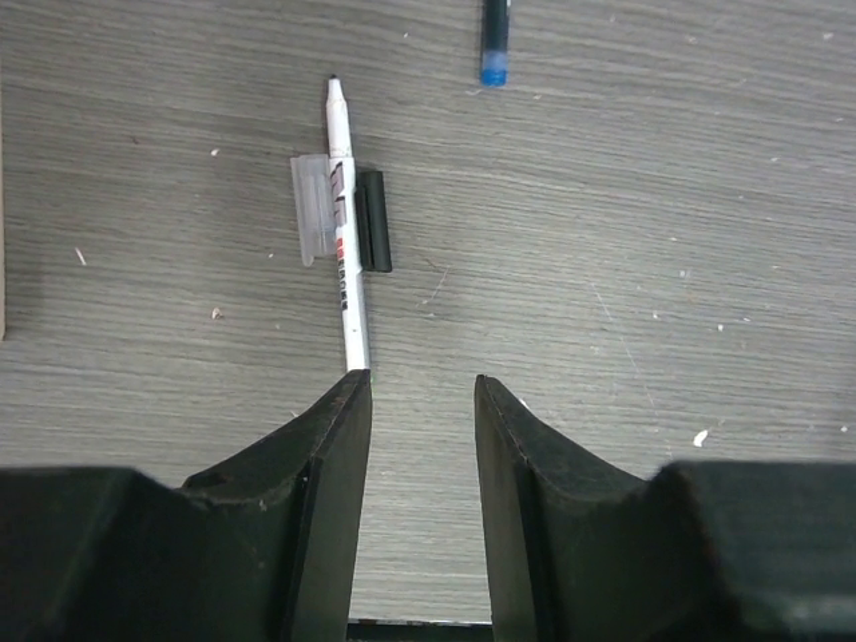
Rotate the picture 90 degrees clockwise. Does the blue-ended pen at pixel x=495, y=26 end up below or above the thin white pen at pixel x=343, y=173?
below
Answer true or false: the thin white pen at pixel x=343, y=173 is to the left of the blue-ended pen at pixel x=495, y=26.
true
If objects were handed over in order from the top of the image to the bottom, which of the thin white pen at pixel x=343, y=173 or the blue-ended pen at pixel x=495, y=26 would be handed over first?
the blue-ended pen
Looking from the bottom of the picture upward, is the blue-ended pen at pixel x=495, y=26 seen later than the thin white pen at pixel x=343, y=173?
yes
